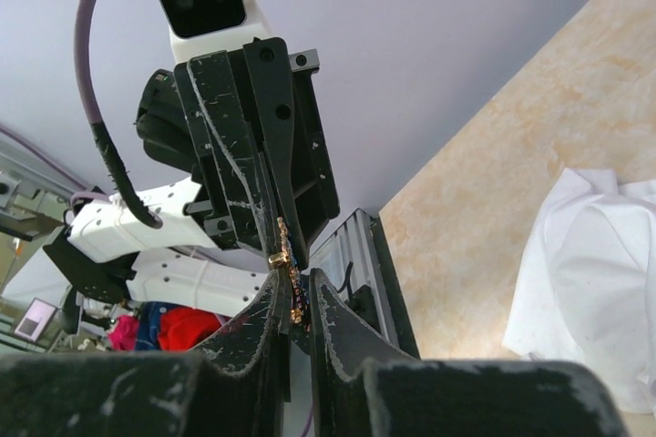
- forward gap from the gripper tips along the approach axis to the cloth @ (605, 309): 5cm
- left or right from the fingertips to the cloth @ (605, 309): right
